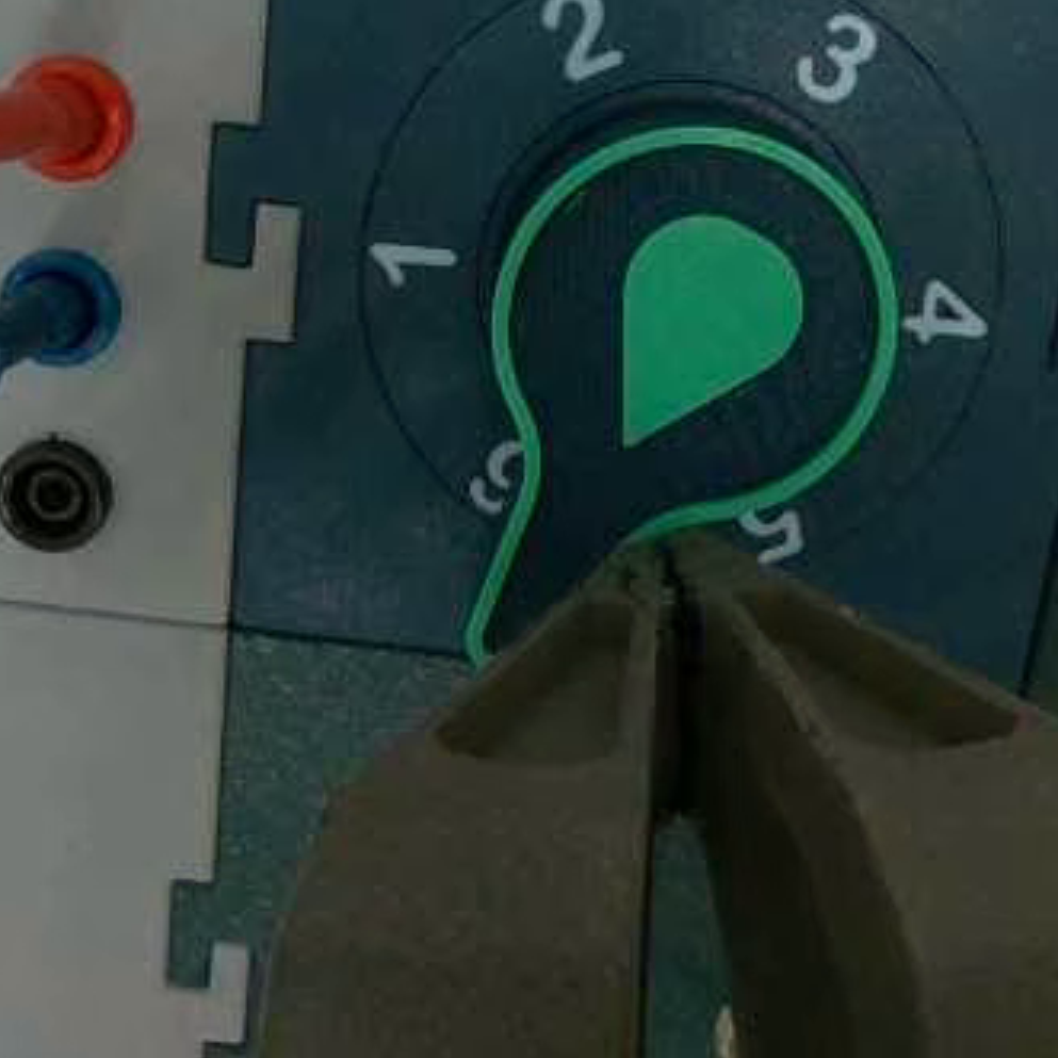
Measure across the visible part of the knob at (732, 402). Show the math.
Actual span ≈ 3.9 cm
Edges: (497, 383), (873, 414)
Span in pixels = √((873 − 497)² + (414 − 383)²) = 377 px
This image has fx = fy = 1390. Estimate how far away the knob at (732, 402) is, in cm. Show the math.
Distance = focal length × actual span / span in pixels = 1390 × 3.9 / 377 = 14.4 cm
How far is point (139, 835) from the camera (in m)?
0.180
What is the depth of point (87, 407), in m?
0.165
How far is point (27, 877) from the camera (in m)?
0.182
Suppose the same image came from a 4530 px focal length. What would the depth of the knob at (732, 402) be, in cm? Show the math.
Distance = focal length × actual span / span in pixels = 4530 × 3.9 / 377 = 46.9 cm
